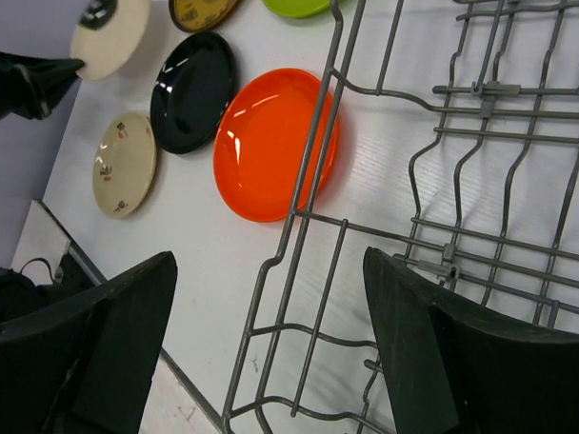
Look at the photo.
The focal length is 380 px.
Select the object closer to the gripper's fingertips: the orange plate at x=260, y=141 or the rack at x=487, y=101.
The rack

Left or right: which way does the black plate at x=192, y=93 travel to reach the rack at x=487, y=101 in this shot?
Right

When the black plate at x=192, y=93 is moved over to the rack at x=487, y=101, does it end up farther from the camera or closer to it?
Closer

